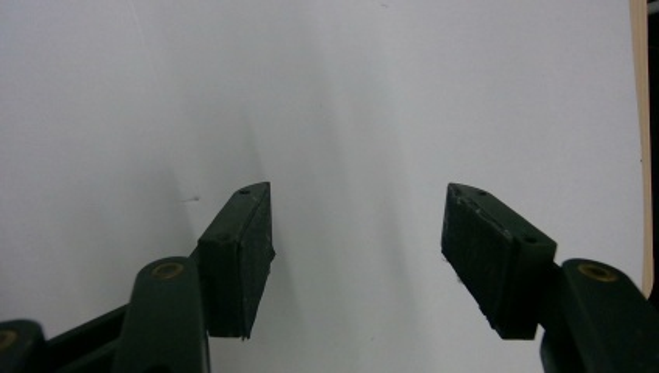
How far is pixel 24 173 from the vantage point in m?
0.11

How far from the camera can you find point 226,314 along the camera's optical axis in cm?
7.1

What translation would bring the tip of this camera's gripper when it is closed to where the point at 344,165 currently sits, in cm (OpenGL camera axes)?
(-0.1, 1.7, -5.3)

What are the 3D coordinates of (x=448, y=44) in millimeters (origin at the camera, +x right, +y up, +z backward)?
(69, 82, -194)

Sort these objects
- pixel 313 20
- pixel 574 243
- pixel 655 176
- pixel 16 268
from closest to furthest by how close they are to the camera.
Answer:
pixel 16 268
pixel 313 20
pixel 574 243
pixel 655 176

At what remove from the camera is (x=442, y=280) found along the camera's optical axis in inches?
7.87

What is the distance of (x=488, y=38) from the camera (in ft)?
0.69

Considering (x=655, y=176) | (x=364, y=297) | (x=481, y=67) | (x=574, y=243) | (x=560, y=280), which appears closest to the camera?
(x=560, y=280)

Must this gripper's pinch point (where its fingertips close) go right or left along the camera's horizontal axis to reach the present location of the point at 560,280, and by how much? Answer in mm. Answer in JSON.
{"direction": "right", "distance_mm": 36}

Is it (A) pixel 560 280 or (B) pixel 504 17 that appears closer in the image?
(A) pixel 560 280

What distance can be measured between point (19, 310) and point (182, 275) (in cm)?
9.0

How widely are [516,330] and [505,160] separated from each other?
174mm

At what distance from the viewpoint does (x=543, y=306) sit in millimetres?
70

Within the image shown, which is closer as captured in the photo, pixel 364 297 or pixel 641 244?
pixel 364 297

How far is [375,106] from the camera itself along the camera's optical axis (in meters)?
0.17

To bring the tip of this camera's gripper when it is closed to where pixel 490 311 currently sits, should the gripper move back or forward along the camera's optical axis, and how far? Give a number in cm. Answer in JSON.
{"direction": "back", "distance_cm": 3.5}

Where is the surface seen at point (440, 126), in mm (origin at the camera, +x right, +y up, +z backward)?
(64, 34, -194)

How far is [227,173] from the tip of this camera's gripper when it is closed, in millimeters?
59

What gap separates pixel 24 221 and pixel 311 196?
0.10m

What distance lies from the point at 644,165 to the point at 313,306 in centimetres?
35.2

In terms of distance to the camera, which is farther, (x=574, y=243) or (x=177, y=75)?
(x=574, y=243)

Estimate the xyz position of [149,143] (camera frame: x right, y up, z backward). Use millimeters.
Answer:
(-67, 16, -126)

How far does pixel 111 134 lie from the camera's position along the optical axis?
0.392ft

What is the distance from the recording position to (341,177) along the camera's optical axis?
0.17m

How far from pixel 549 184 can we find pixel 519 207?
3.7 cm

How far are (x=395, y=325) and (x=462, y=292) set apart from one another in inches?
2.09

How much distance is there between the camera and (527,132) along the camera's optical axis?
23.2 cm
